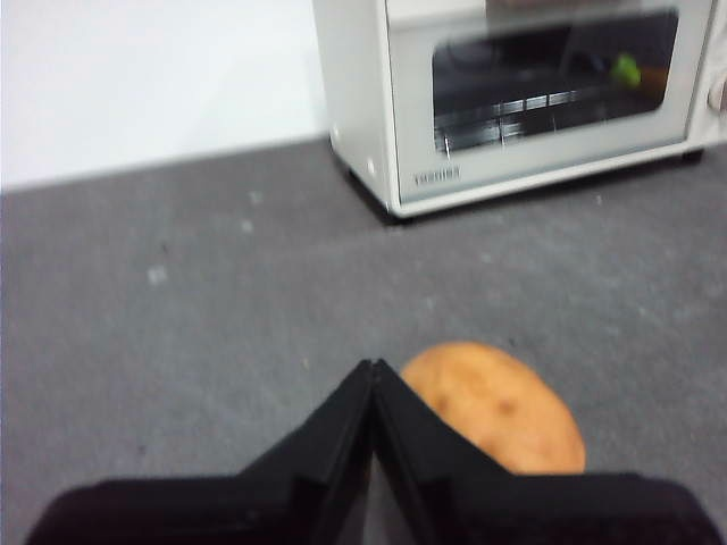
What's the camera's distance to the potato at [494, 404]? 20.8 centimeters
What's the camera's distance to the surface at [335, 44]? 47.5 centimeters
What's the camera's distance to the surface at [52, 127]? 66.1 centimeters
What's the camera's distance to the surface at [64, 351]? 35.6 centimeters
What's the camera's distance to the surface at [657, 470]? 23.9 centimeters
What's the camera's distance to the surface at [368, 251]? 43.5 centimeters
